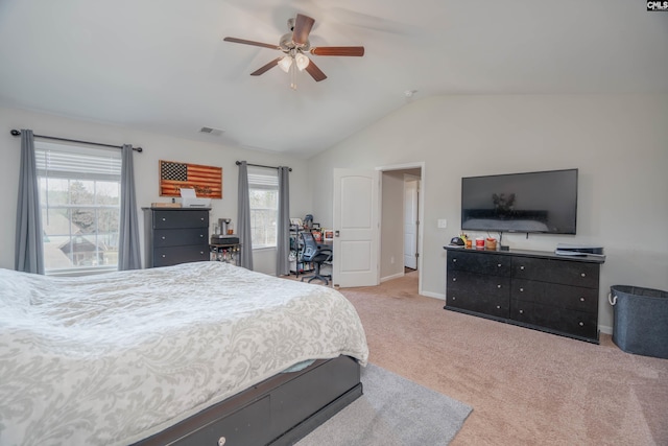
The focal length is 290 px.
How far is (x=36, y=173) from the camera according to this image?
11.2ft

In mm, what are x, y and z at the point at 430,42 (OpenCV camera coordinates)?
(921, -1722, 2773)

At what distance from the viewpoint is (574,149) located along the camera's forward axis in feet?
11.0

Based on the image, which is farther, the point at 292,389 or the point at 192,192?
the point at 192,192

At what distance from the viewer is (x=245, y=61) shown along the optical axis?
3162 millimetres

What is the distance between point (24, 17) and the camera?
2.32 meters

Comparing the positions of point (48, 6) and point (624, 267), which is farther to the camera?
point (624, 267)

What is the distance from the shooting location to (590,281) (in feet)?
9.60

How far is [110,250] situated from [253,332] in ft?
12.4

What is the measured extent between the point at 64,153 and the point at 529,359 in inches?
225

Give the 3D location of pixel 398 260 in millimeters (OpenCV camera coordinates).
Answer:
(1294, 758, 5863)

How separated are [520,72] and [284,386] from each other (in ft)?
11.9

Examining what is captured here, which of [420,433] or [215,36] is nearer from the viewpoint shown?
[420,433]

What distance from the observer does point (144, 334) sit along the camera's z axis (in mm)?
1268

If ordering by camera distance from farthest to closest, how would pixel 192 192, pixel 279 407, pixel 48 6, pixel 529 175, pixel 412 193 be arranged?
pixel 412 193 > pixel 192 192 > pixel 529 175 > pixel 48 6 > pixel 279 407

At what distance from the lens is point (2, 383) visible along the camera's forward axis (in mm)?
927

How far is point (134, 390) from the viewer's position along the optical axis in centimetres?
109

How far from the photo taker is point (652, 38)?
2119 millimetres

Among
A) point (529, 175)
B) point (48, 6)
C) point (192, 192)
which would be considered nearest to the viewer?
point (48, 6)

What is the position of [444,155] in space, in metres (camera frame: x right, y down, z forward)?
(1.65, -1.02, 4.36)

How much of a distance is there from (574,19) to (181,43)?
129 inches

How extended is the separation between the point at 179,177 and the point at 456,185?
4266mm

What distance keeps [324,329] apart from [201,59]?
296 cm
